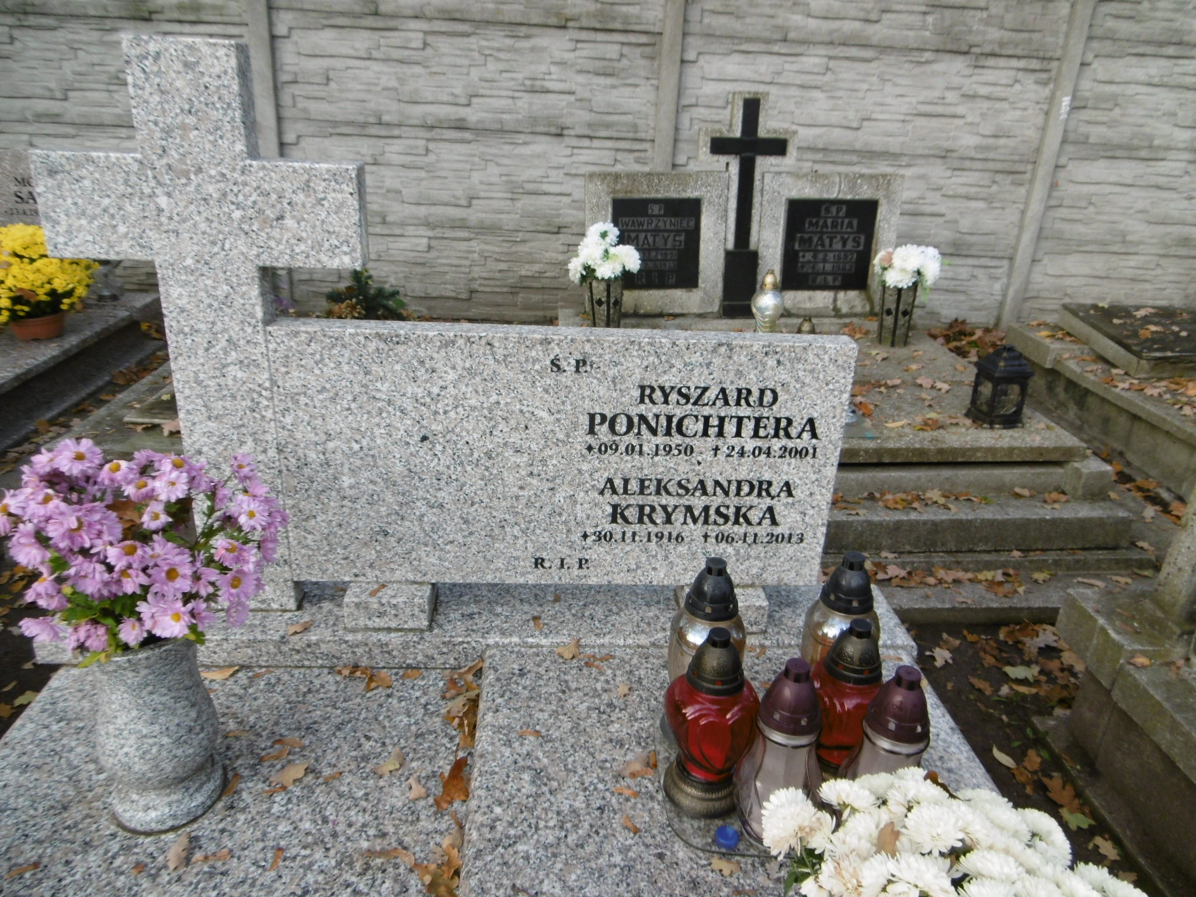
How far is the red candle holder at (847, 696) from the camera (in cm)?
135.6
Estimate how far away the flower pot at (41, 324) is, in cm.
384.2
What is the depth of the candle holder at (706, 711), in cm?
113.7
